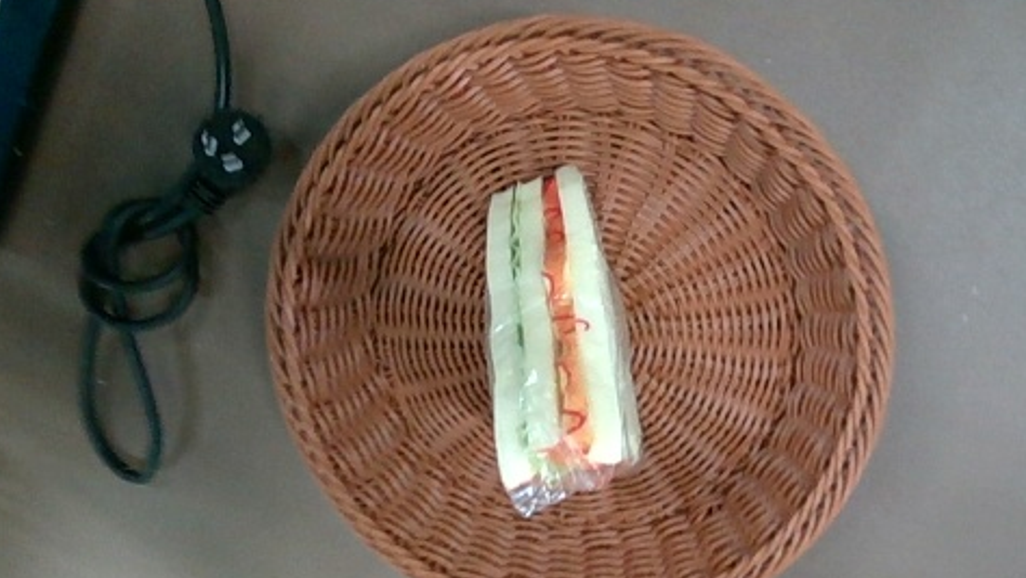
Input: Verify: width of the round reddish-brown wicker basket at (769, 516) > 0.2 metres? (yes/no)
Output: yes
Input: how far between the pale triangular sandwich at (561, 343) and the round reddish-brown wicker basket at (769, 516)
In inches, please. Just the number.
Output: 6
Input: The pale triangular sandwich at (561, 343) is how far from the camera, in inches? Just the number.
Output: 14
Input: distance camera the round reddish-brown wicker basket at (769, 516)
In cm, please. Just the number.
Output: 41
